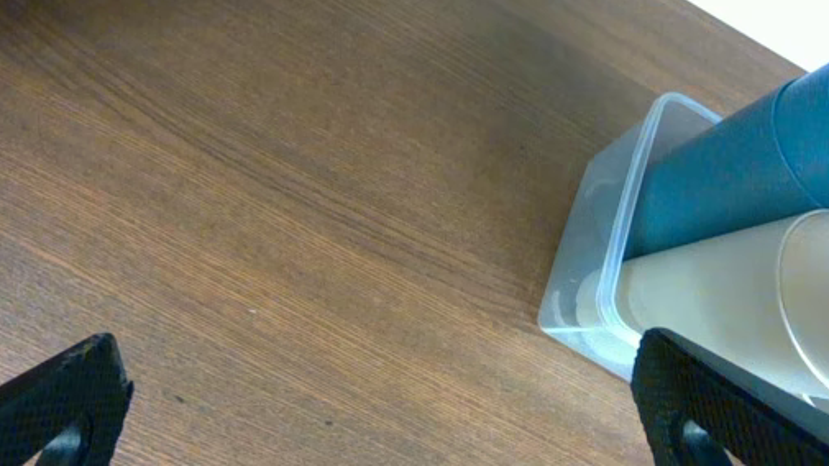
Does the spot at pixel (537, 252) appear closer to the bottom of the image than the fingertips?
no

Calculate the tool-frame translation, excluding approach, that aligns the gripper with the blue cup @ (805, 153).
right 21.3 cm / down 3.7 cm

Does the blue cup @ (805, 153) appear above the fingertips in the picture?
yes

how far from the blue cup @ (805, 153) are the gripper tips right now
27.7 cm

